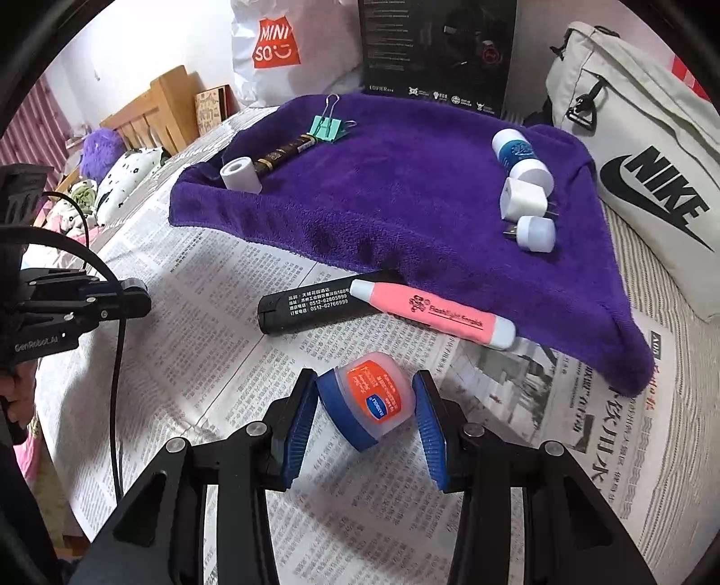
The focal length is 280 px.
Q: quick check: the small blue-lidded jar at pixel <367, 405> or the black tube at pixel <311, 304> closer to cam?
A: The small blue-lidded jar.
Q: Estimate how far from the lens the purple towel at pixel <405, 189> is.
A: About 19.9 centimeters.
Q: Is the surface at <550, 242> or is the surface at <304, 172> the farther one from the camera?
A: The surface at <304, 172>.
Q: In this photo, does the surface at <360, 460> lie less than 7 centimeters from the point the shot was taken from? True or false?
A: False.
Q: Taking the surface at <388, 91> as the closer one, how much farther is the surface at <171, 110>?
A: About 19.5 centimeters.
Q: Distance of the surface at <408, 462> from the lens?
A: About 11.1 centimeters.
